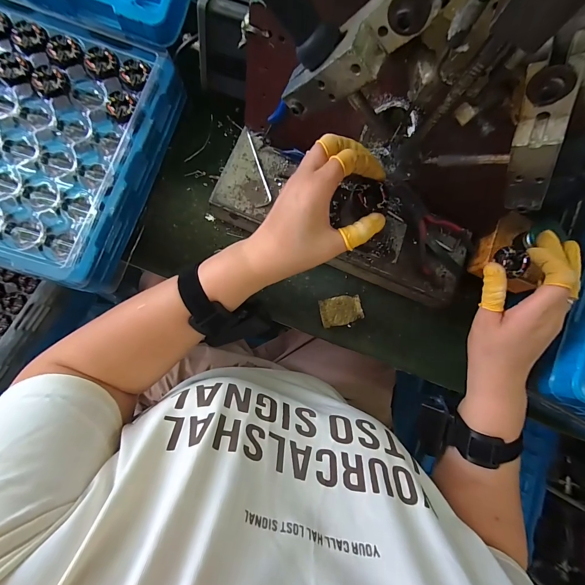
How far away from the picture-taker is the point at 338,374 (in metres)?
0.526

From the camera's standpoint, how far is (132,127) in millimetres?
313

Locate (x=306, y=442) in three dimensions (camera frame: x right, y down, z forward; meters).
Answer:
(0.012, 0.128, 0.256)

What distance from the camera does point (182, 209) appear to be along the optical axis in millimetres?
375

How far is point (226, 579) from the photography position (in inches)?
6.04

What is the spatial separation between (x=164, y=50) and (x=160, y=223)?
0.182m

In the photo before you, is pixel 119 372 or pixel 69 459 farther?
pixel 119 372

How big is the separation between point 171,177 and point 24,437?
29.9 centimetres

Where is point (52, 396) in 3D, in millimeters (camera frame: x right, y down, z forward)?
(-181, 78, 226)

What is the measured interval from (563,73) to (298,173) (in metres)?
0.167

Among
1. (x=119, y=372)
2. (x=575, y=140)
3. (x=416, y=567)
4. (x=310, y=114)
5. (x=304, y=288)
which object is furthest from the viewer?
(x=304, y=288)

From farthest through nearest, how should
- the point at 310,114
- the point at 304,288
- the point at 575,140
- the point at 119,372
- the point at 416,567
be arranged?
the point at 304,288, the point at 310,114, the point at 119,372, the point at 416,567, the point at 575,140

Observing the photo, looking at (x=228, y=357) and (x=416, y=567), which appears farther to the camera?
(x=228, y=357)

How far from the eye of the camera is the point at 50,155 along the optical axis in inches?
12.26

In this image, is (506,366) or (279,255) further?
(506,366)

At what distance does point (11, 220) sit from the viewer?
0.299 meters

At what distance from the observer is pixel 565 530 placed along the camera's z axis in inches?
25.07

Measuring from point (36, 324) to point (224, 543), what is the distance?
1.705ft

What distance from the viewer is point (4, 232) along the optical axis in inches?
11.50

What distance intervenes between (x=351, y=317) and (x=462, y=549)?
225mm

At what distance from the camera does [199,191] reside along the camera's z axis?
0.381 m

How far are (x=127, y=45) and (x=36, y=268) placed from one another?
0.849 ft

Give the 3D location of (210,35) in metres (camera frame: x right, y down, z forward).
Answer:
(-0.078, -0.244, 0.286)
